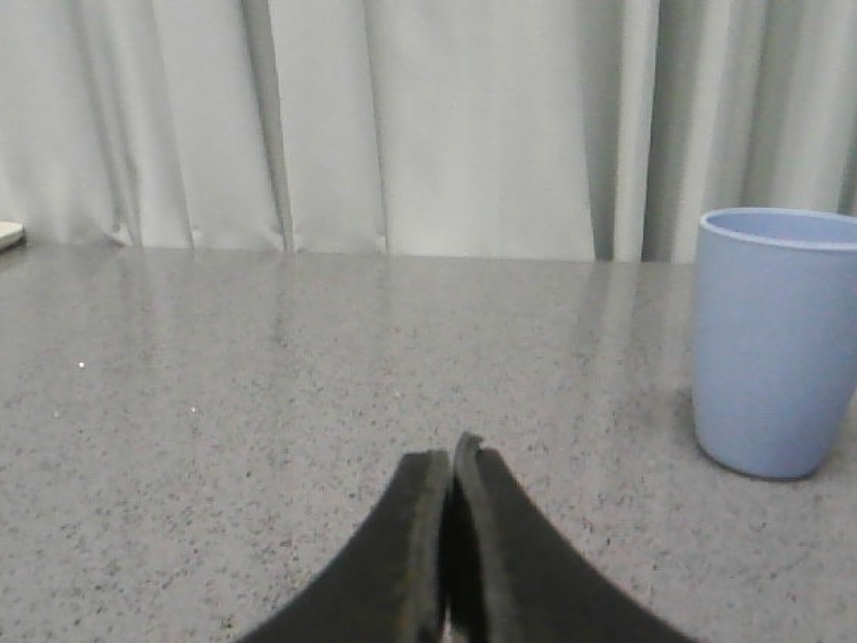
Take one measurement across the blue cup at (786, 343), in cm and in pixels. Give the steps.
Actual size ≈ 12.2 cm
Edge pixels: (771, 476), (802, 211)
Size in the image = √((802 − 771)² + (476 − 211)²) = 267 px
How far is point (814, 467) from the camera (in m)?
0.328
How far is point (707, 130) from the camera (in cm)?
66.7
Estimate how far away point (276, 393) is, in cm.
39.8
